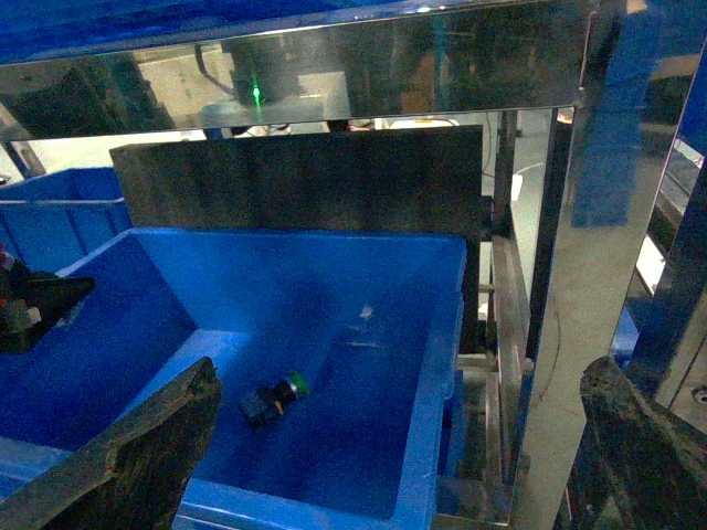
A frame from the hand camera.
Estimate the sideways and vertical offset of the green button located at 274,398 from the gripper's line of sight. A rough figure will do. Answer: left 11cm, down 30cm
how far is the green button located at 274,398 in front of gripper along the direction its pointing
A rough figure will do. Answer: approximately 29cm
